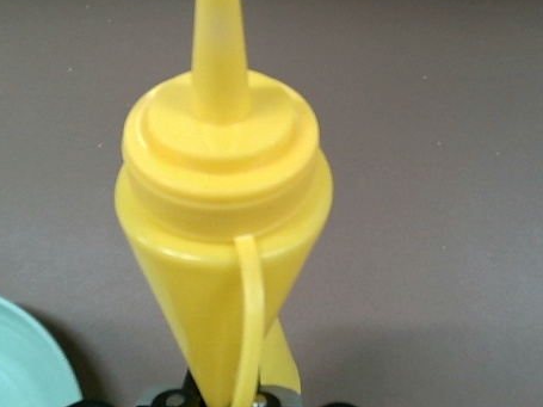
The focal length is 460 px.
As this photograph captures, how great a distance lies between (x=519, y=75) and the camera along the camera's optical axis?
0.333 meters

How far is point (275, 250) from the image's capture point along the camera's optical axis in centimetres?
9.9

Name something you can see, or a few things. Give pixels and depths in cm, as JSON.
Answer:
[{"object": "yellow squeeze bottle", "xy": [223, 234], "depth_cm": 9.6}]

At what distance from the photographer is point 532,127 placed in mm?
320

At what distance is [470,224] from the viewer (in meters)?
0.299

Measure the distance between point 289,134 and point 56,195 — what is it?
0.260 m

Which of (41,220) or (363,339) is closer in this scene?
(363,339)

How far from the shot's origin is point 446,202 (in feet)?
0.997

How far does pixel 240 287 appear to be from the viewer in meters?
0.100

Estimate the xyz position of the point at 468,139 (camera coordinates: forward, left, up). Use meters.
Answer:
(0.318, -0.135, 0.044)

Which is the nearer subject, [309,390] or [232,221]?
[232,221]

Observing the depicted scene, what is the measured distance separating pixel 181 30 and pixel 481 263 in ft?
0.883

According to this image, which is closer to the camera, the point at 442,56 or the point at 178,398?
the point at 178,398

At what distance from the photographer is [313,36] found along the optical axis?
347 mm

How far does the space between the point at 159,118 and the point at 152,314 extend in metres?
0.213

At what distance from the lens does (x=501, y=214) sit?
301mm

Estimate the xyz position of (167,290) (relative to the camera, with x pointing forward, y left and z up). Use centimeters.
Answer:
(10.5, 2.4, -2.0)
